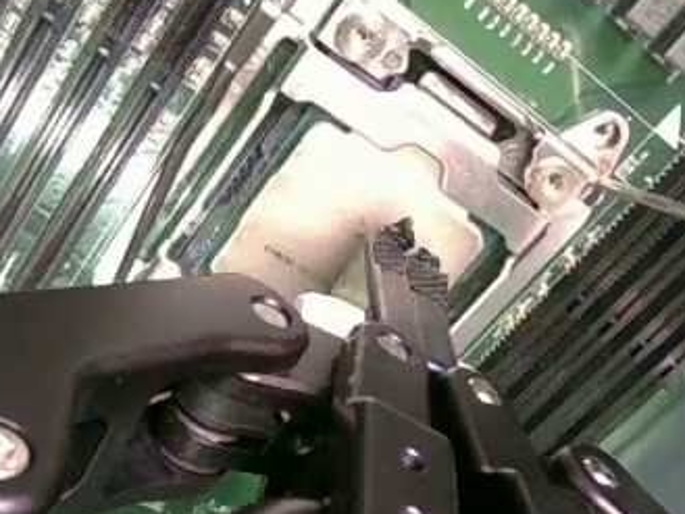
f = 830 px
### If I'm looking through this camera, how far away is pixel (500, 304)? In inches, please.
7.0 in

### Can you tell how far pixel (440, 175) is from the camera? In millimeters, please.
157 mm

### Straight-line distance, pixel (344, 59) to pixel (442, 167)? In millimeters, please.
27 mm

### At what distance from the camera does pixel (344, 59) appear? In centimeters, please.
14.8 cm

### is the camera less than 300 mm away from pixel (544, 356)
Yes

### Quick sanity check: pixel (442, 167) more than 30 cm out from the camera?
No

